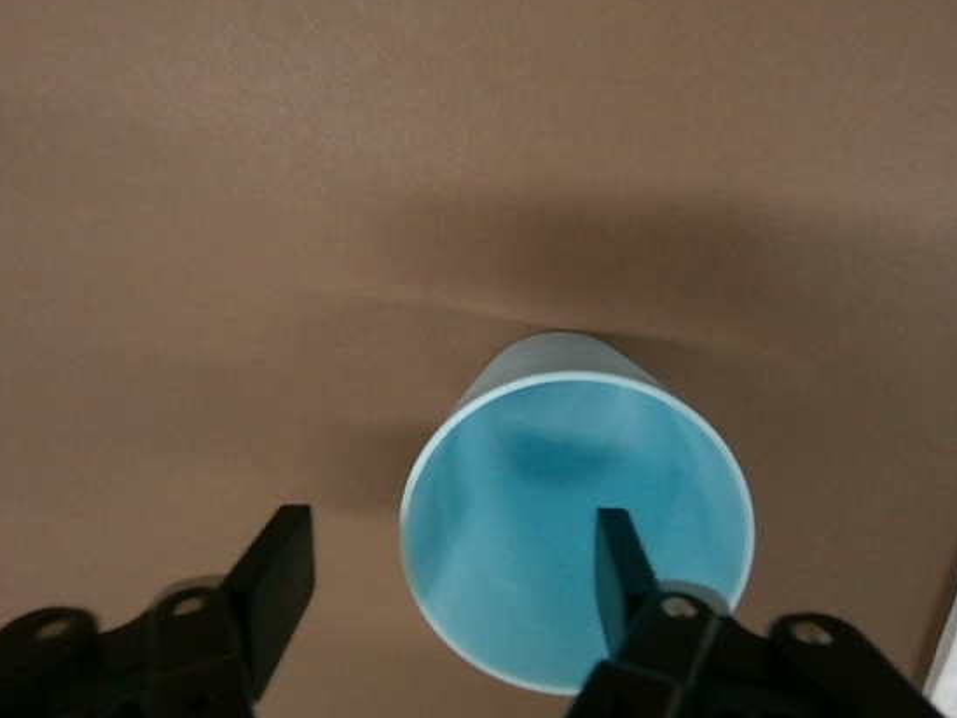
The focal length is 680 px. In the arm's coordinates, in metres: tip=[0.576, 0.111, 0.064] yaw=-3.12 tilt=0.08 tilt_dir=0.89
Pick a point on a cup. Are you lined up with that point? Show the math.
Cup: pixel (535, 554)
Going straight down, the gripper lands at: (451, 562)
Gap right in the picture ≈ 0.020 m
Gap up in the picture ≈ -0.013 m
Picture right, in the arm's axes = (cos(yaw), sin(yaw)) = (cos(-3.12), sin(-3.12)) = (-1.000, -0.022)
Picture up, in the arm's axes = (-sin(yaw), cos(yaw)) = (0.022, -1.000)
Move = gap right × picture right + gap up × picture up = 0.020 × (-1.000, -0.022) + (-0.013) × (0.022, -1.000) = (-0.020, 0.013) m
Goal = tip + move = (0.576, 0.111) + (-0.020, 0.013) = (0.556, 0.124) m
Distance to move = √((-0.020)² + 0.013²) = 0.024 m
Lined up (within 0.02 m)? 0.024 ≥ 0.02, so no
